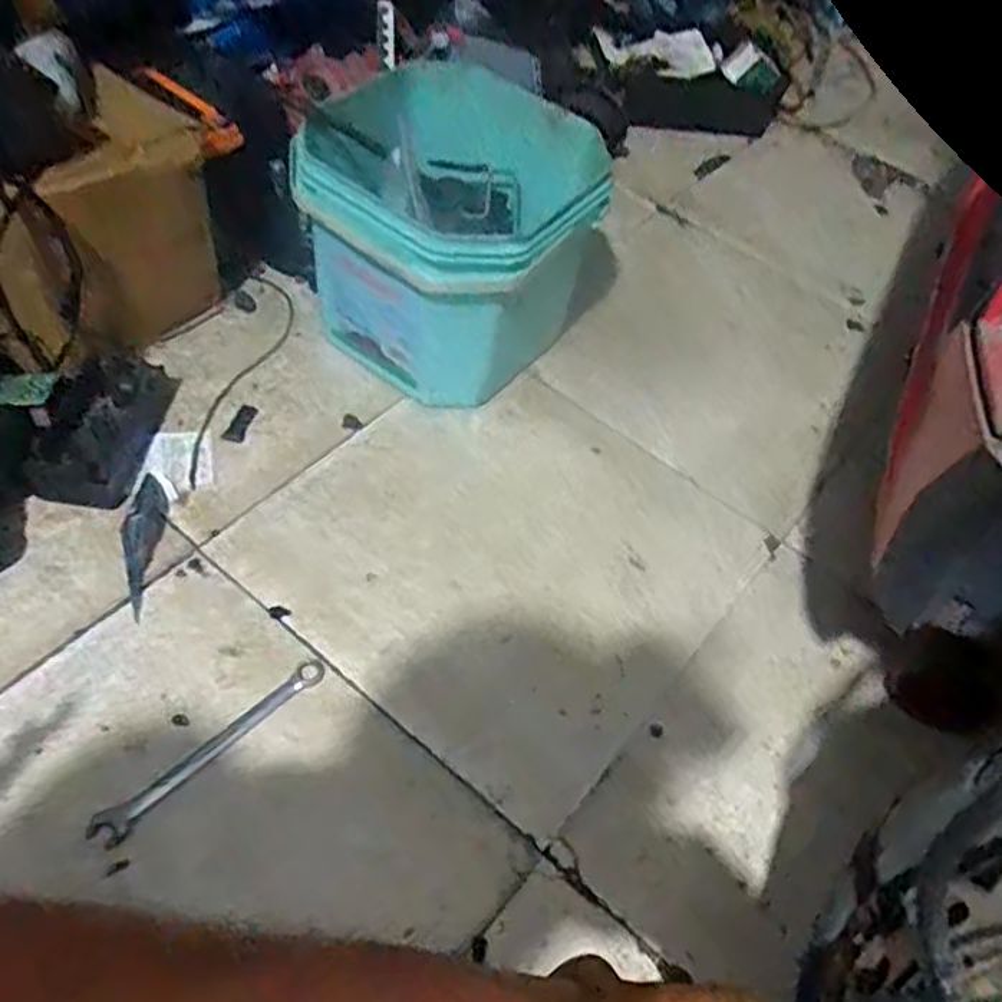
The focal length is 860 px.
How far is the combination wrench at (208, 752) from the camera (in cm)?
66.5
